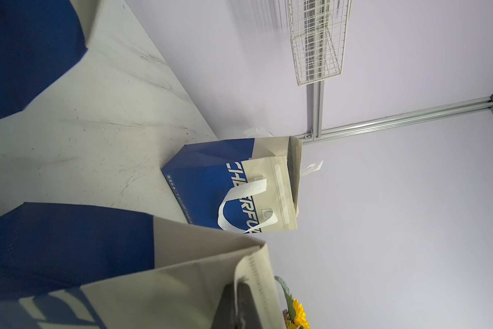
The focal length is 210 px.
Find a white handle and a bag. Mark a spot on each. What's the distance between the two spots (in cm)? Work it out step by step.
White handle: pixel (252, 188), depth ≈ 41.2 cm
Bag: pixel (234, 180), depth ≈ 42.9 cm
Difference in the image plane ≈ 4.0 cm
Depth difference = 42.9 − 41.2 = 1.7 cm
Distance = √(difference in the image plane² + depth difference²) = √(4.0² + 1.7²) = 4.3 cm
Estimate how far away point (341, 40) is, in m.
0.53
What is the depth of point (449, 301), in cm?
59.1
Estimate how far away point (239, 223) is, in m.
0.49
